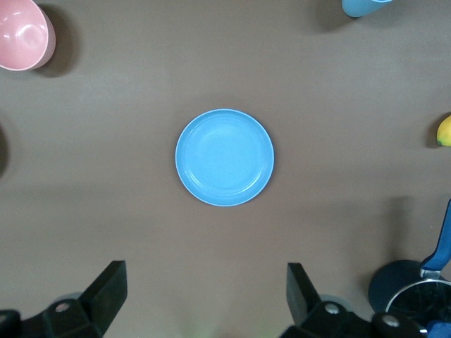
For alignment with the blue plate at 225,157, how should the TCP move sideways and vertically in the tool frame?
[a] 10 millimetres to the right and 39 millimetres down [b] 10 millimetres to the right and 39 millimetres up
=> b
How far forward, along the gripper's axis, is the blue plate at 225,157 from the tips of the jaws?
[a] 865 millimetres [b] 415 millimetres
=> b
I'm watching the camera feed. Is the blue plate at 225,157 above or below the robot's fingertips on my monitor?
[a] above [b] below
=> a
